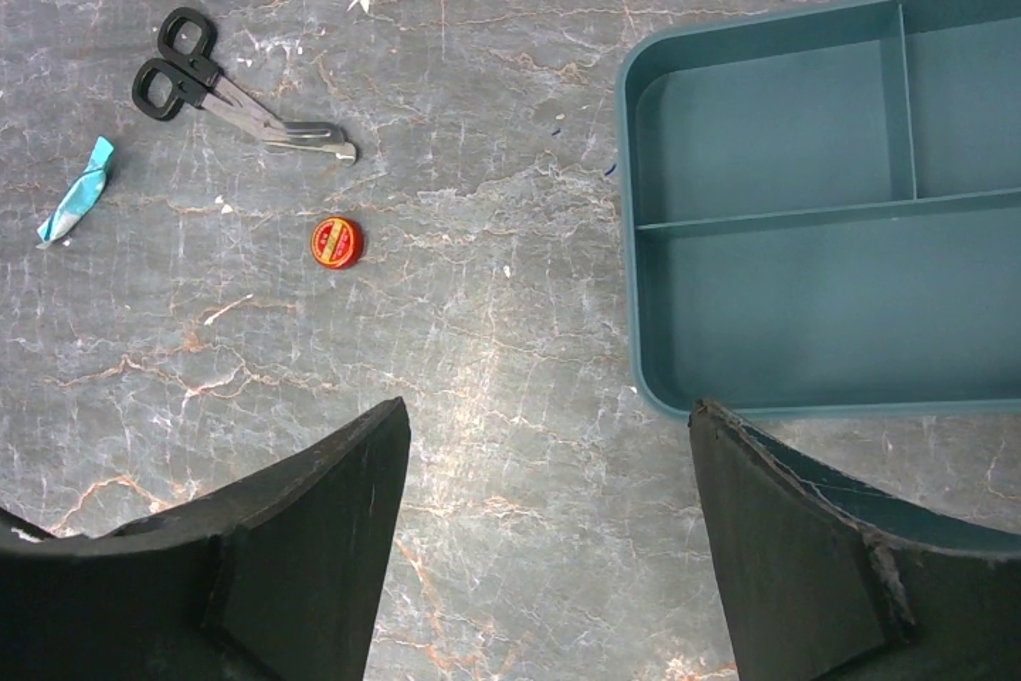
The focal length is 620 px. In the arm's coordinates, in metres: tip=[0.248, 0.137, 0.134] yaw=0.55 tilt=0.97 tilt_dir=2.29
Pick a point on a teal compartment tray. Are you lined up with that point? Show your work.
Teal compartment tray: pixel (889, 155)
Where the gripper would land, going straight down: (618, 397)
Offset right in the image: about 0.112 m
Offset up in the image: about 0.097 m
Image right, in the arm's axes = (cos(yaw), sin(yaw)) = (cos(0.55), sin(0.55)) = (0.853, 0.523)
Image up, in the arm's axes = (-sin(yaw), cos(yaw)) = (-0.523, 0.853)
Move = offset right * image right + offset up * image up = 0.112 * (0.853, 0.523) + 0.097 * (-0.523, 0.853) = (0.045, 0.141) m
Target = tip + move = (0.248, 0.137) + (0.045, 0.141) = (0.293, 0.278) m
Length of the move = sqrt(0.045^2 + 0.141^2) = 0.148 m
Lined up (within 0.02 m)? 0.148 >= 0.02, so no
